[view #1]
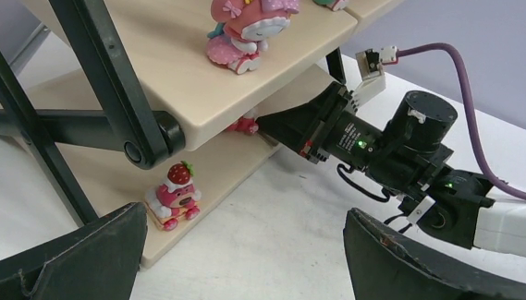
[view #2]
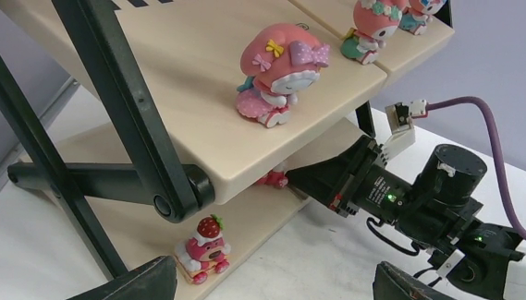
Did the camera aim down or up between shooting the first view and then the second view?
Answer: Up
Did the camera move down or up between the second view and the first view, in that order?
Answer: Down
